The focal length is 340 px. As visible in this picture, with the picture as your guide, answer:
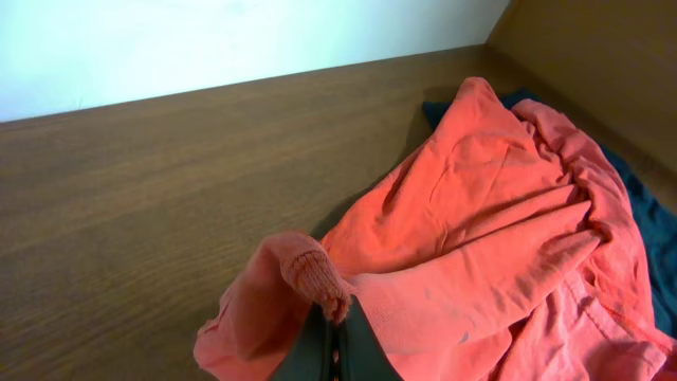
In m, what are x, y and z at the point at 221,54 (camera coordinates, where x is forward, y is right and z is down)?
(0.408, -0.141, -0.163)

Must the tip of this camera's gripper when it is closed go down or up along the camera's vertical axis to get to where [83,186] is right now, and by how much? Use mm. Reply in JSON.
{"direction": "up", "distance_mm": 38}

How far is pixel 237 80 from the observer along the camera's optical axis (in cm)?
44.9

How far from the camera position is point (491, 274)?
0.315m

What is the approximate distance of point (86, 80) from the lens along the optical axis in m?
0.337

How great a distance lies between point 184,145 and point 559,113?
0.502 m

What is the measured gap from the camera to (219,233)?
1.004 feet

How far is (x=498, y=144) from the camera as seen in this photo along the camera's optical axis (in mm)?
440

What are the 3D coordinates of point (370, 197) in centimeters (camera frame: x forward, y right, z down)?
(36.1, 3.2, 0.6)

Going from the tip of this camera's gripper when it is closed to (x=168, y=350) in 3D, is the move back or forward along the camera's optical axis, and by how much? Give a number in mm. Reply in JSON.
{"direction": "forward", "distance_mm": 142}

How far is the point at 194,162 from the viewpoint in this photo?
1.148 feet

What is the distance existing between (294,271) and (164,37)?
14.22 inches

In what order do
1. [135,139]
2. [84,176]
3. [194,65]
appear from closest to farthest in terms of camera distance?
[84,176] < [135,139] < [194,65]

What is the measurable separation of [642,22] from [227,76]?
657 millimetres

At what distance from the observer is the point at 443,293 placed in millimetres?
289

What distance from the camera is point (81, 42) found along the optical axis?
31.3cm

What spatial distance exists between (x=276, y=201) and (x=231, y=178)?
5.3 centimetres

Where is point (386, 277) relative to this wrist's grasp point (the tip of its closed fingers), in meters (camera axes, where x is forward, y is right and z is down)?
(0.189, 0.040, 0.038)

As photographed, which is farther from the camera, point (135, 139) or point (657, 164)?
point (657, 164)

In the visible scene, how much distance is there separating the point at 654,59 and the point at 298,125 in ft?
1.924

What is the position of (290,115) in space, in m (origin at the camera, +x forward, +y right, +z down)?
(0.438, -0.063, -0.096)

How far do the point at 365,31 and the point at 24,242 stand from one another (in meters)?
0.480

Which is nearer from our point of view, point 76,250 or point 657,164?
point 76,250

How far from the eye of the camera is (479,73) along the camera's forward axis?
2.219 feet

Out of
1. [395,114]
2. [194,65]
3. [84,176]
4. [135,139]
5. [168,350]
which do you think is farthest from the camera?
[395,114]

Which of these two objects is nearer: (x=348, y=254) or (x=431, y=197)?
(x=348, y=254)

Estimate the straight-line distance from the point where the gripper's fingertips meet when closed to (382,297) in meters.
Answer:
0.182
